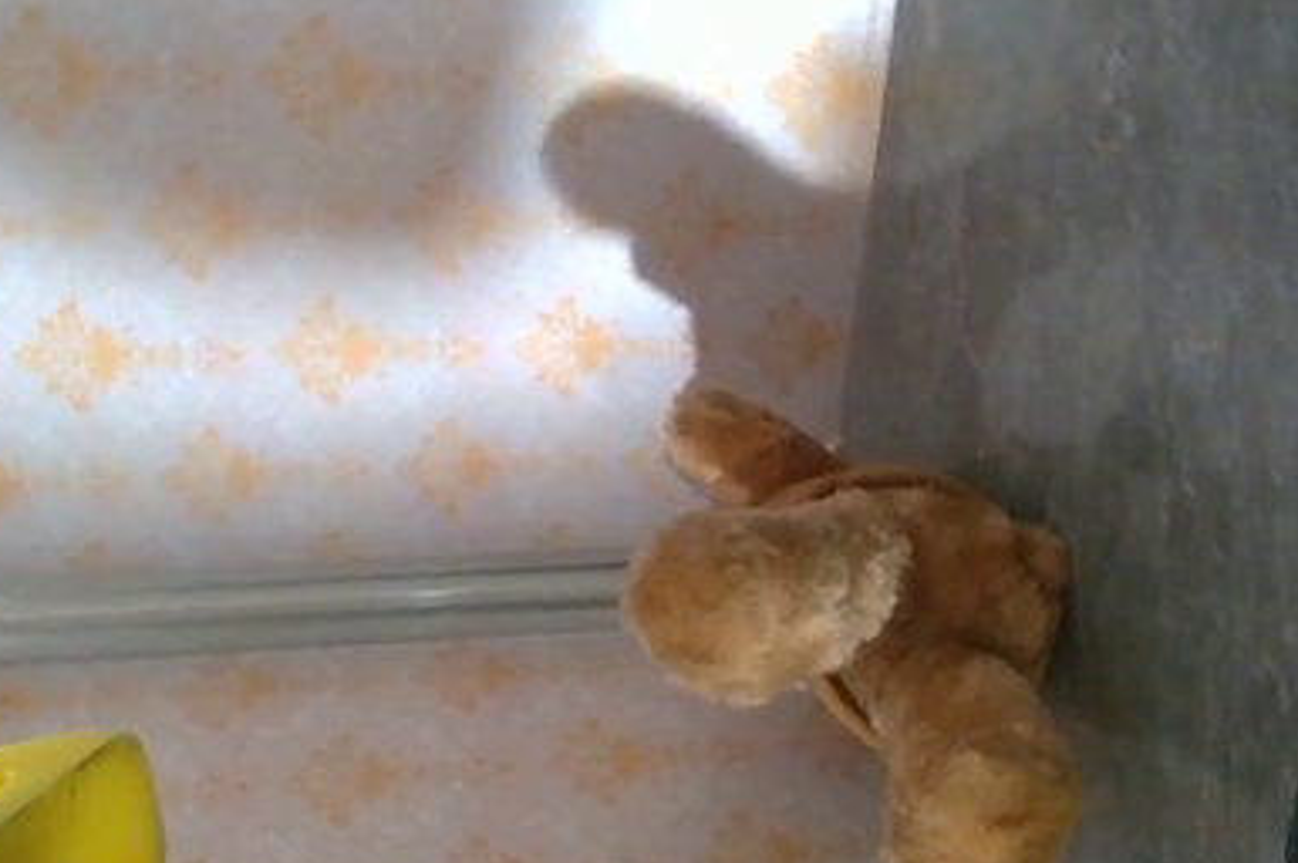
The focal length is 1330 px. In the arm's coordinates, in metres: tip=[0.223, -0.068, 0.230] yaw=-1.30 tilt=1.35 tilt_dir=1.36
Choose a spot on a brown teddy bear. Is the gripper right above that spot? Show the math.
Brown teddy bear: pixel (881, 584)
Spot straight below the gripper: right of the picture
Offset right in the picture: about -0.335 m
Offset up in the picture: about -0.050 m
Picture right, in the arm's axes = (cos(yaw), sin(yaw)) = (cos(-1.30), sin(-1.30)) = (0.267, -0.964)
Picture up, in the arm's axes = (-sin(yaw), cos(yaw)) = (0.964, 0.267)
Move = offset right * picture right + offset up * picture up = -0.335 * (0.267, -0.964) + (-0.050) * (0.964, 0.267) = (-0.138, 0.310) m
Target = tip + move = (0.223, -0.068) + (-0.138, 0.310) = (0.085, 0.242) m
Distance to move = sqrt((-0.138)^2 + 0.310^2) = 0.339 m
Lined up (within 0.02 m)? 0.339 >= 0.02, so no
